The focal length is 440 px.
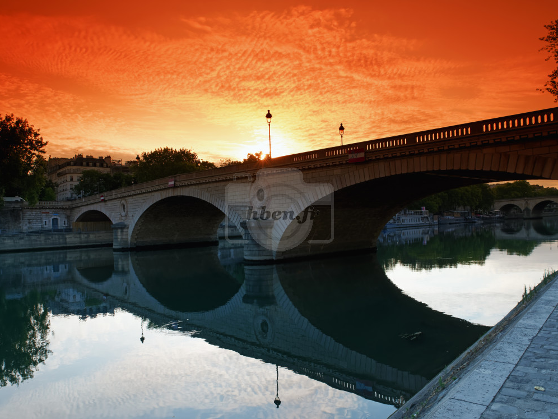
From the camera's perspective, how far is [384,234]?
63.9 metres

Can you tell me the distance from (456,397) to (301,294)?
47.6 ft

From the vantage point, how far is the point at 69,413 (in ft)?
25.4

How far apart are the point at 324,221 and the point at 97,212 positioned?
3923cm

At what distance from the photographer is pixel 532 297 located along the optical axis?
33.9 feet

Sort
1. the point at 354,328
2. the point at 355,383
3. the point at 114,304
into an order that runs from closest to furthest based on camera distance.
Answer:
the point at 355,383
the point at 354,328
the point at 114,304

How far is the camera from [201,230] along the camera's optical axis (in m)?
46.2

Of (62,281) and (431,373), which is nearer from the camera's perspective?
(431,373)

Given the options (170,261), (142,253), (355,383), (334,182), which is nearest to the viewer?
(355,383)

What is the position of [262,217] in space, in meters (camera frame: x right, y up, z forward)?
(-1.00, -0.51, 26.75)

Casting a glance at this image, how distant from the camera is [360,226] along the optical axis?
30.7 metres

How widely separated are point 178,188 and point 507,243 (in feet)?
94.6

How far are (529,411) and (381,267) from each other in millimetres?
22375

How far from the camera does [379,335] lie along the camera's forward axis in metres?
11.9

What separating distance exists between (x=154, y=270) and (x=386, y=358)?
2126 centimetres

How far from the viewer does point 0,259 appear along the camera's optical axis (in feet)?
121

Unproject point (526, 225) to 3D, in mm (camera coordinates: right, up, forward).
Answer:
(41565, -2722, 73631)

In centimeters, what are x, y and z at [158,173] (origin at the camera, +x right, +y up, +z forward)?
(-1751, 523, 6409)

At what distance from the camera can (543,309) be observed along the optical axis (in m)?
8.02

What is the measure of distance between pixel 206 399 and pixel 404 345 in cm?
526

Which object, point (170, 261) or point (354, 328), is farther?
point (170, 261)

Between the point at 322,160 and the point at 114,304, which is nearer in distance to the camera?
the point at 114,304

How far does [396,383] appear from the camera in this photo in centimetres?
854
